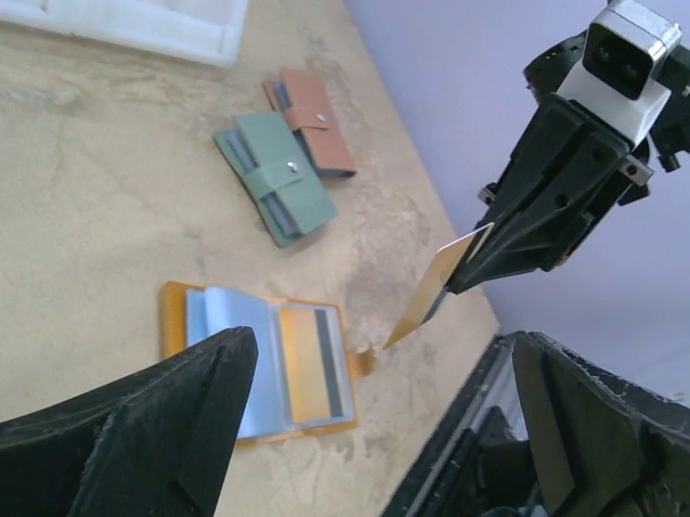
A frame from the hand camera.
Input: Of the statements the credit card at (430, 293) is nearer or the brown wallet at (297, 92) is nearer, regarding closeness to the lens, which one is an error?
Output: the brown wallet is nearer
Input: If this photo were rotated 90 degrees counterclockwise, would the brown wallet be above or below the credit card at (430, 293)?
Output: below
Input: If this photo were mirrored by mistake, on which side of the brown wallet would the credit card at (430, 293) appear, right or left?
Output: left
Input: Scanning the photo from top to bottom, which of the brown wallet or the credit card at (430, 293) would you reach last?
Output: the credit card
